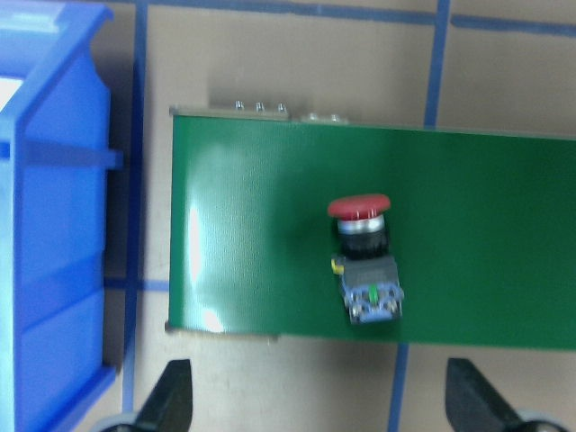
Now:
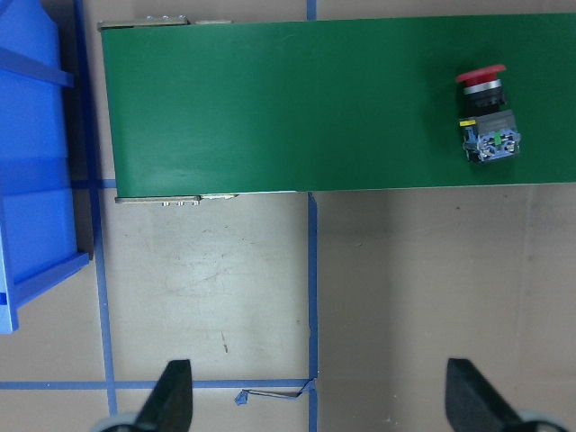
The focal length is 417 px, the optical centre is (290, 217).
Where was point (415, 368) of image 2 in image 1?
out of view
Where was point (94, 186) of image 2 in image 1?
[132, 288]
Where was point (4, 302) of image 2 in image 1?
out of view
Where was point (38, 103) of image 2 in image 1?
[78, 195]
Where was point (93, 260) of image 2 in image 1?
[120, 375]
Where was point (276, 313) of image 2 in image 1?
out of view
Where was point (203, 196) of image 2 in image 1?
[280, 336]
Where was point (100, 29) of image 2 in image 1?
[173, 115]
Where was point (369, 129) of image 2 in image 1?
[508, 273]
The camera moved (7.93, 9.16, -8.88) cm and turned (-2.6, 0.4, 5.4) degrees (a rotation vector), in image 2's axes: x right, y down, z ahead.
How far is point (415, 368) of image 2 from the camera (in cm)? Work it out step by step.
In image 1: out of view, so can't triangulate
Depth: about 49.0 cm
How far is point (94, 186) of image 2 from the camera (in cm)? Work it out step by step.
In image 1: (132, 288)
Lens distortion: small
Without the rotation = (132, 288) rotated by (2.6, -0.4, -5.4) degrees = (136, 283)
Shift in y = 283 - 186 = 97 px
Pixels from centre = 283 - 217 = 66 px
Depth = (focal length * move down - pixels from centre * move ahead) / shift = (417 * 9.16 - 66 * (-8.88)) / 97 = (3819.72 - (-586.08)) / 97 = 4405.8 / 97 = 45.4 cm
